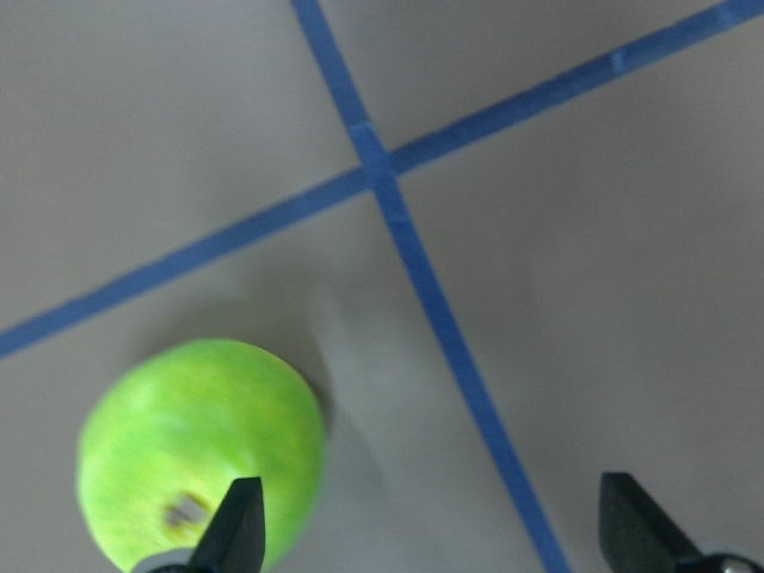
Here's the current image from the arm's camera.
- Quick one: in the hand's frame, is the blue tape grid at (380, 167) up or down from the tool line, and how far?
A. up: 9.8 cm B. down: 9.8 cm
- A.
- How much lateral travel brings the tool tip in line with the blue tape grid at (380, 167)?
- Left: 1.5 cm.
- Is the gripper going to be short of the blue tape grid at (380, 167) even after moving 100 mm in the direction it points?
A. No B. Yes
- A.
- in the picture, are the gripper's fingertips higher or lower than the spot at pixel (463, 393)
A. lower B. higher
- A.
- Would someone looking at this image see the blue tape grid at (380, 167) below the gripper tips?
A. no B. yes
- A.
